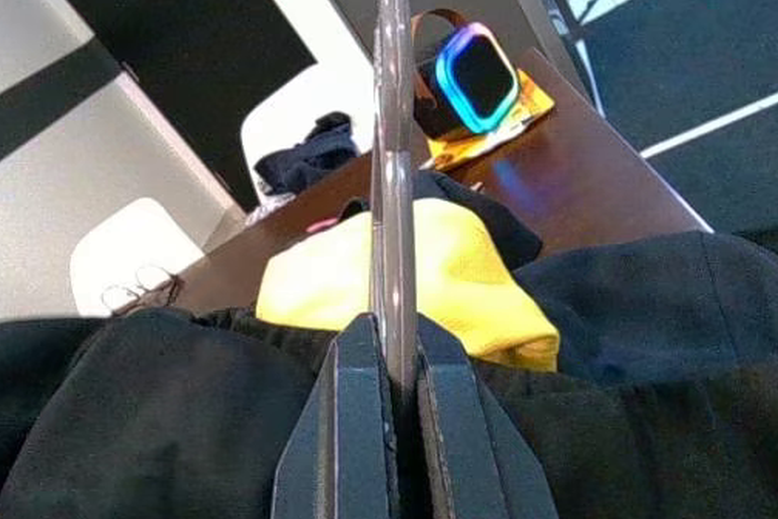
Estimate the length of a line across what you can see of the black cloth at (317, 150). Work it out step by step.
Real size ≈ 17.2 cm
Edge pixels: (266, 183), (351, 129)
Apparent size = √((351 - 266)² + (183 - 129)²) = 101 px
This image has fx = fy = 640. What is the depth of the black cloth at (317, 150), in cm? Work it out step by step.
Distance from the camera = focal length · real size / apparent size = 640 · 17.2 / 101 = 109.0 cm
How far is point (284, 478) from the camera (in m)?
0.074
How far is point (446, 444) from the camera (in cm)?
7.4
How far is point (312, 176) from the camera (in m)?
1.035
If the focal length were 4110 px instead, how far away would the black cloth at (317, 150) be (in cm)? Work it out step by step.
Distance from the camera = focal length · real size / apparent size = 4110 · 17.2 / 101 = 699.9 cm
